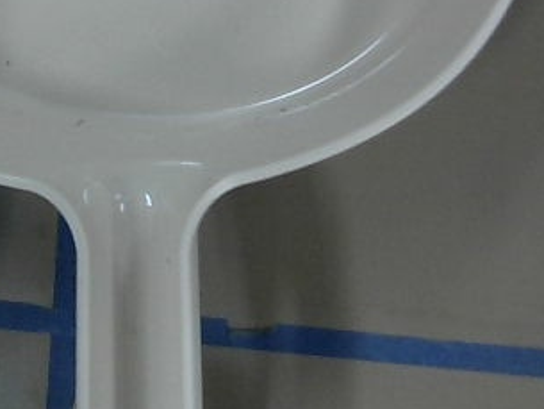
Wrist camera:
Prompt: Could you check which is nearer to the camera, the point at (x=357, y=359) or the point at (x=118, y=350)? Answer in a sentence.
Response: Between the point at (x=357, y=359) and the point at (x=118, y=350), the lens is nearest to the point at (x=118, y=350).

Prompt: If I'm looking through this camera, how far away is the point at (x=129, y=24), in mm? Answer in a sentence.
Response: Looking through the camera, the point at (x=129, y=24) is about 258 mm away.

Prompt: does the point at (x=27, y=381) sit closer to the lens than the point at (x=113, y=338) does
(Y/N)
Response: N

